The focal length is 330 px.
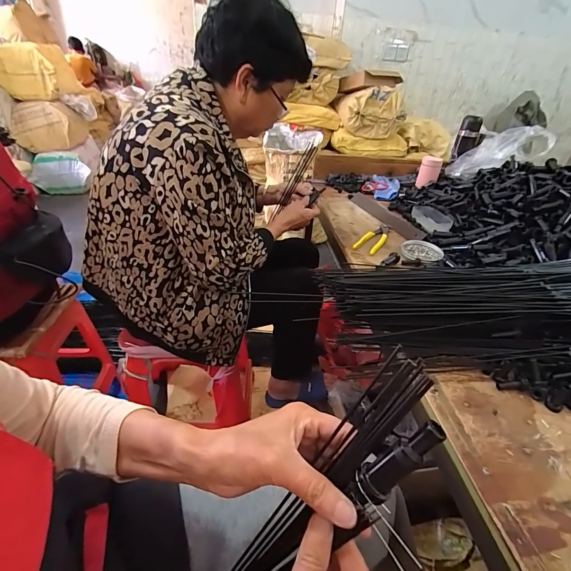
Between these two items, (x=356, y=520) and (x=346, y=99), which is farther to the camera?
(x=346, y=99)

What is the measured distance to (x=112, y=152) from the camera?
25.36 inches

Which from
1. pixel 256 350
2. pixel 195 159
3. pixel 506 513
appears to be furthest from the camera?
pixel 256 350

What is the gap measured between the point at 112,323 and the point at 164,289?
852 mm

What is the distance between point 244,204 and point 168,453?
57.4 cm

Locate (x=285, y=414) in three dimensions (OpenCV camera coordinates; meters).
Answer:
(0.000, 0.106, 0.276)

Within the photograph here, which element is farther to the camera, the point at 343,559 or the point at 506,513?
the point at 506,513

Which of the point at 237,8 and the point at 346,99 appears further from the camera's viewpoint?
the point at 346,99

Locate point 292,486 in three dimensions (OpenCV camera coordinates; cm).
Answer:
(0.5, 13.7, 22.9)

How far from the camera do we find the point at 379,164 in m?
1.157

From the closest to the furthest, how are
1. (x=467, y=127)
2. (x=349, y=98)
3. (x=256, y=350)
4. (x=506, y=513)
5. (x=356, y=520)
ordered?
(x=356, y=520), (x=506, y=513), (x=467, y=127), (x=256, y=350), (x=349, y=98)

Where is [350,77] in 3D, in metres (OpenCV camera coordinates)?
(0.380, -1.222, 1.964)

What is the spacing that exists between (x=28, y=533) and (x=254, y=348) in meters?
1.281

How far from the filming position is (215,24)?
0.608 metres

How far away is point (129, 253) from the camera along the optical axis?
0.713 metres

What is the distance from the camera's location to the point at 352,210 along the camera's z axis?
0.968 metres

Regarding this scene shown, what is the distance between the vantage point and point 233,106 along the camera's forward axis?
2.231 ft

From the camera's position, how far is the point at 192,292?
2.490ft

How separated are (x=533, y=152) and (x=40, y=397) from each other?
1227 millimetres

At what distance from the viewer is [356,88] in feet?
6.549

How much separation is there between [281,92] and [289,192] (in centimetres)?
27.5

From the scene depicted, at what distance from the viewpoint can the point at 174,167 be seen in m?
0.602
